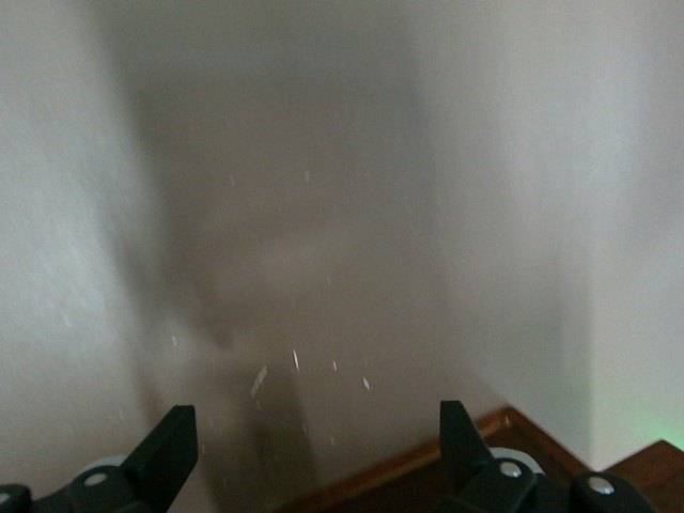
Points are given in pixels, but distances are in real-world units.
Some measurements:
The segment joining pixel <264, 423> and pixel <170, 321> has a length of 8.2 cm.
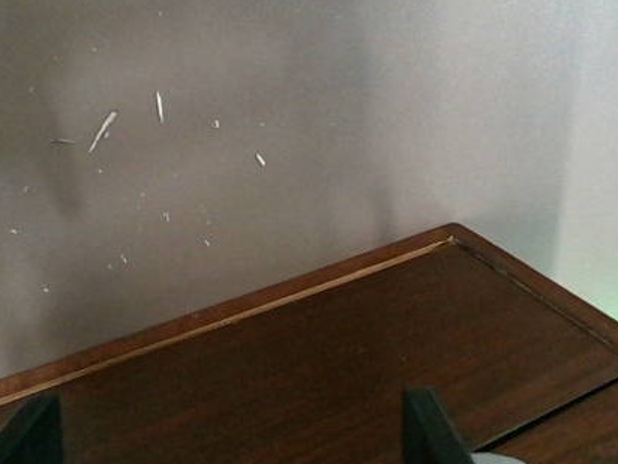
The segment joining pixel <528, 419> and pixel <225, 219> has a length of 13.4 cm.
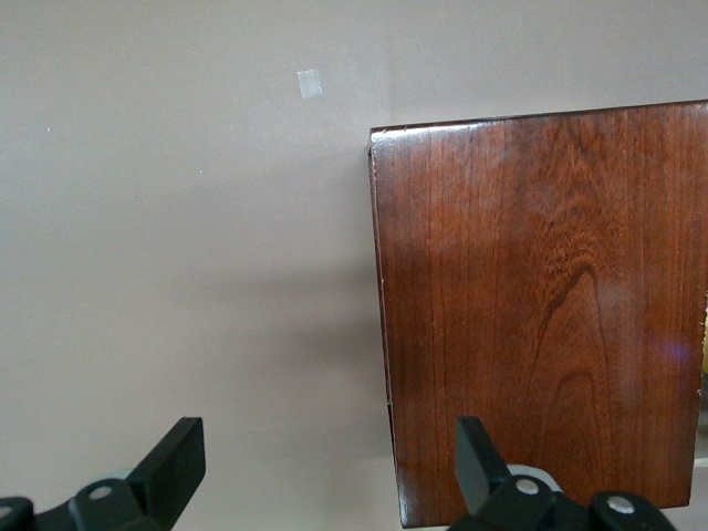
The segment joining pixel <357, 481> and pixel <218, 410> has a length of 21.9 cm.
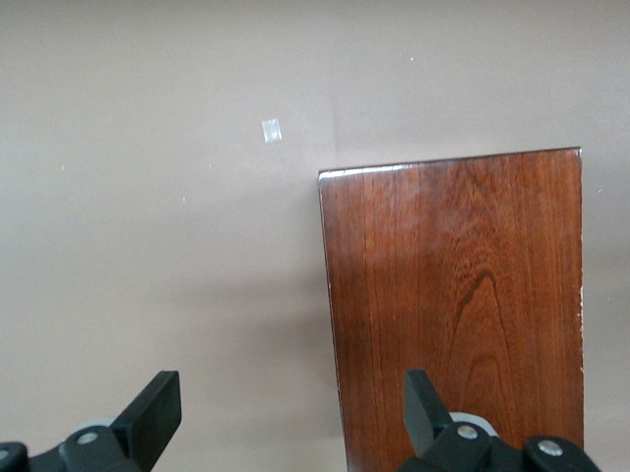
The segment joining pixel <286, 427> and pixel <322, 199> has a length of 42.8 cm.
